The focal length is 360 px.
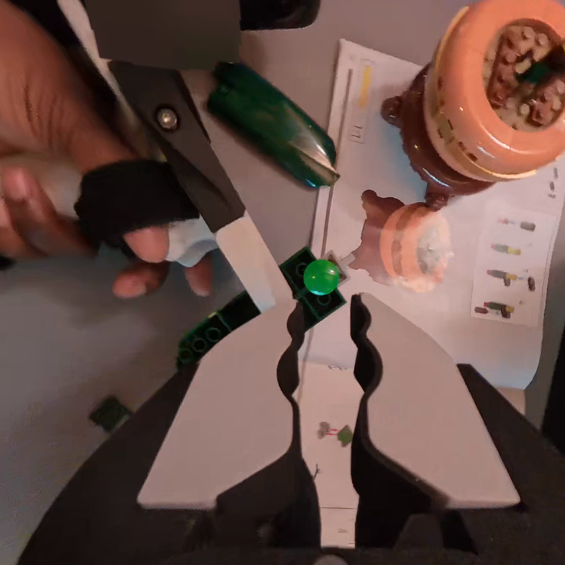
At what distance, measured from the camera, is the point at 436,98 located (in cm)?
17.2

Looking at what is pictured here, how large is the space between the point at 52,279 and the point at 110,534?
19.3cm

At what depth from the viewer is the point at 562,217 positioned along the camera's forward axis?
0.794 feet

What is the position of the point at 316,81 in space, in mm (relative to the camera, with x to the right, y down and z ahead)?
(24, -118, 232)

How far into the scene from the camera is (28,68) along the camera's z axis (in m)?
0.140

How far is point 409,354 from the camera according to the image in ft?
0.299

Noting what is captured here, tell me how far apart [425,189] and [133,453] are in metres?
0.225

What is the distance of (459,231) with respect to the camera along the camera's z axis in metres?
0.236

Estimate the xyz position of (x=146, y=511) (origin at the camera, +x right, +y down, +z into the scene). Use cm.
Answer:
(-2.3, 3.9, 6.0)

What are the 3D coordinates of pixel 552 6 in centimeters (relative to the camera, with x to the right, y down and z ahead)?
(12.5, -12.5, 16.6)

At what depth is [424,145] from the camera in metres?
0.208

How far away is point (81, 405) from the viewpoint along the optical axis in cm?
21.9

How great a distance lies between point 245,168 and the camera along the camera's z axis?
22.9cm

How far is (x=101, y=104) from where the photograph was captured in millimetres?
151
